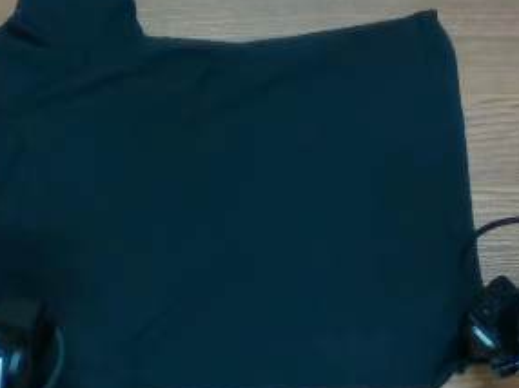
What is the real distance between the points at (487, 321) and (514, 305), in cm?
3.1
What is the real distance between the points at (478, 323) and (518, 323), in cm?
4.0
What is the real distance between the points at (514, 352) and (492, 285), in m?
0.07
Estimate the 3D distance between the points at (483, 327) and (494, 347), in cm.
2.2
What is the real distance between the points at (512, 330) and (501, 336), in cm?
1.8
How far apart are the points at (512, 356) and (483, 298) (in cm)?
6.1
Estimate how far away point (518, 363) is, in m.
0.79
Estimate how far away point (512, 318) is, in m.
0.78
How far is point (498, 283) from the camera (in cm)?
82.4
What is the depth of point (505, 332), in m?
0.79
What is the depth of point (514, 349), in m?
0.79
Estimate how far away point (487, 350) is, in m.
0.81
